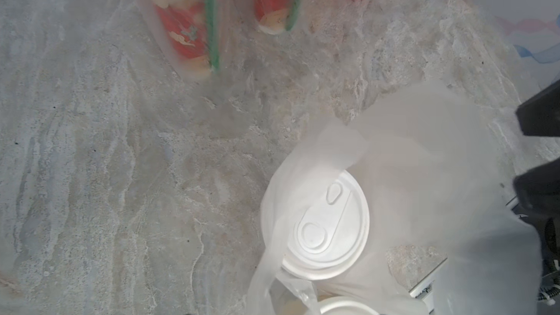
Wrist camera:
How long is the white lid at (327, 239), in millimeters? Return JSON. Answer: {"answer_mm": 78}
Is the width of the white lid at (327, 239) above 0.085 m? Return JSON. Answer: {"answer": false}
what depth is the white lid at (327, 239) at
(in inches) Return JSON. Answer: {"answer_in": 7.6}
